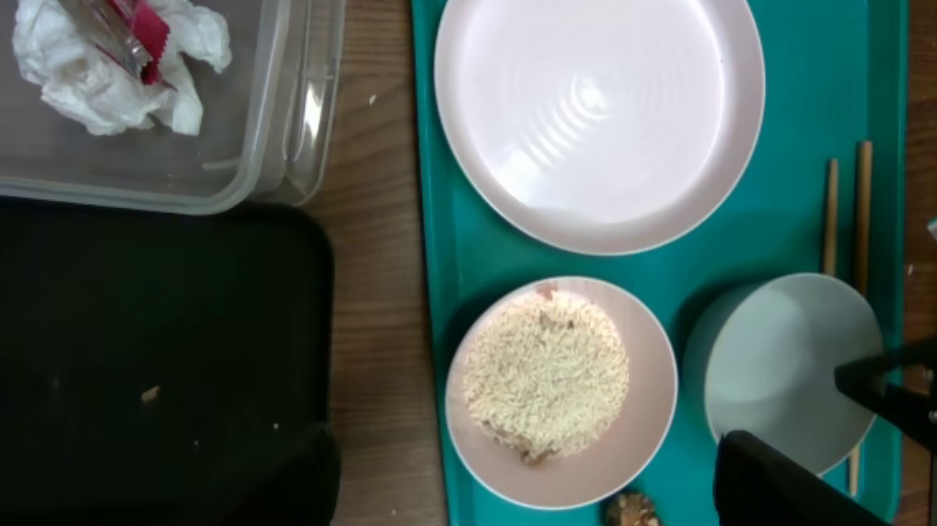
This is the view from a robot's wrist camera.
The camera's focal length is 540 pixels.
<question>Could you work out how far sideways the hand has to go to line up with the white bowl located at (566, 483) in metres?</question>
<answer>right by 0.021 m</answer>
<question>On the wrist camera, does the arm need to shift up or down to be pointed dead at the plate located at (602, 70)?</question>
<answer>up</answer>
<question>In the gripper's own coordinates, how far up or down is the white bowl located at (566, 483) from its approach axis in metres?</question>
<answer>down by 0.162 m</answer>
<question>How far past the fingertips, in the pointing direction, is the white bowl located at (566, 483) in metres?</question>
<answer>0.135 m</answer>
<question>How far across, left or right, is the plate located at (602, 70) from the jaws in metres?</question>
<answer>right by 0.042 m</answer>
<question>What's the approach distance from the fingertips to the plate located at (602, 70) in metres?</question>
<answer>0.251 m</answer>
